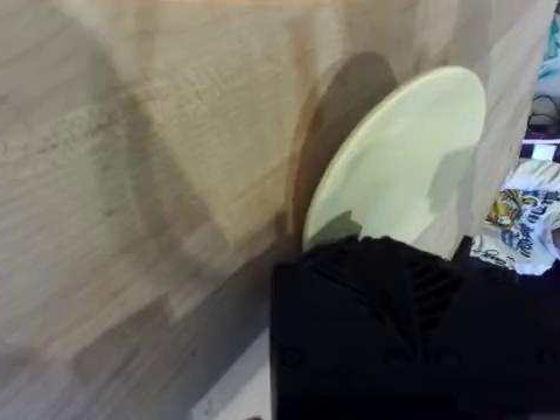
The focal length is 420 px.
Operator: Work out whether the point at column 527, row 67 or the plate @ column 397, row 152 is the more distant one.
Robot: The point at column 527, row 67 sits farther back.
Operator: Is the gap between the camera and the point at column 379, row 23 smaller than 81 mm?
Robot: no
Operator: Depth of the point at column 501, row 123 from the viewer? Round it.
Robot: Somewhere near 56 cm.
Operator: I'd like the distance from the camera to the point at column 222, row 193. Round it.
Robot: 13 cm, roughly.
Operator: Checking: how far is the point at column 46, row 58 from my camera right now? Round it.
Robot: Somewhere near 8 cm.
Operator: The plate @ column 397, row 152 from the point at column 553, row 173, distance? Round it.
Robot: About 153 cm.
